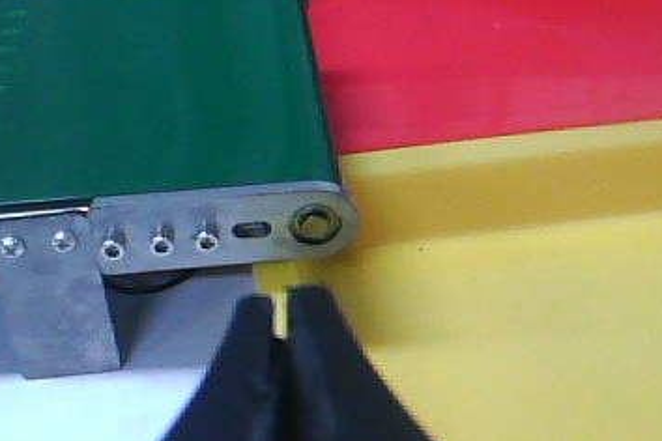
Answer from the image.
I need to line up with the red tray seen at (x=563, y=6). How far sideways (cm)? Leave out the unit. Count right as positive.
15.4
I need to line up with the yellow tray seen at (x=655, y=324). How far sideways (cm)? Leave out the unit. Positive means right.
12.4
How far forward along the approach axis does the yellow tray seen at (x=655, y=324) sit relative to the gripper's fingertips (cm)? Leave out the unit.
17.3
if the hand moves 100cm straight ahead, does it still fall short of the red tray seen at (x=563, y=6)
Write 1 for yes and 0 for no.
0
